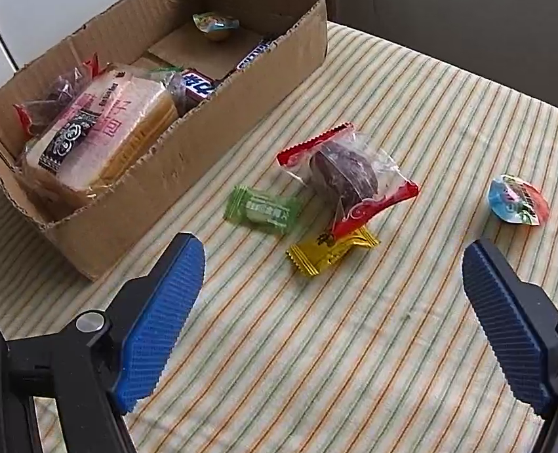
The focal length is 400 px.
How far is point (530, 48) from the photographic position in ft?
1.77

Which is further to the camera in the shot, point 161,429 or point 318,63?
point 318,63

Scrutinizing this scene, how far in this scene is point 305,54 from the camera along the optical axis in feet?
0.91

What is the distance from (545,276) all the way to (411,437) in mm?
120

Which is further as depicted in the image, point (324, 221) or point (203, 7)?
point (203, 7)

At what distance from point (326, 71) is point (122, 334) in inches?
10.99

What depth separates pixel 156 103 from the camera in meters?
0.25

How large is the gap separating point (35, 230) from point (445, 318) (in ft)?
0.91

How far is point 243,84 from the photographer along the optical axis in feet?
0.76

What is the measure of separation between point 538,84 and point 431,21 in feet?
0.76

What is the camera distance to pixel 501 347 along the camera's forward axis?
0.08 meters

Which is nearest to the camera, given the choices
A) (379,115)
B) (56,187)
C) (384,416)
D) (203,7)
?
(384,416)

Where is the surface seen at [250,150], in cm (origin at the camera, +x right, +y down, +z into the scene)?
(-2.0, -5.2, 27.5)

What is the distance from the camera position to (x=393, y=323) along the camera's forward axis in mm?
206

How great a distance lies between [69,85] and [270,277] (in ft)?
0.70

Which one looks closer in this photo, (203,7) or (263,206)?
(263,206)

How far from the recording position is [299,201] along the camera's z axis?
245mm

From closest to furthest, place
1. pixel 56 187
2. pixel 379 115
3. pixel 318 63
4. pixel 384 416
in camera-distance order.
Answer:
1. pixel 384 416
2. pixel 56 187
3. pixel 379 115
4. pixel 318 63

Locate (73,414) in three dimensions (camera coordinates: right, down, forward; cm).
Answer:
(-3.4, 3.3, 5.6)

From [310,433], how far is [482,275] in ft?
0.43

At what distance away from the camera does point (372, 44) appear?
31.3cm

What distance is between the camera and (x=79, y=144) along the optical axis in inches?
9.10

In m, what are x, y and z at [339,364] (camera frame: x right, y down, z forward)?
(0.029, 0.072, 0.198)
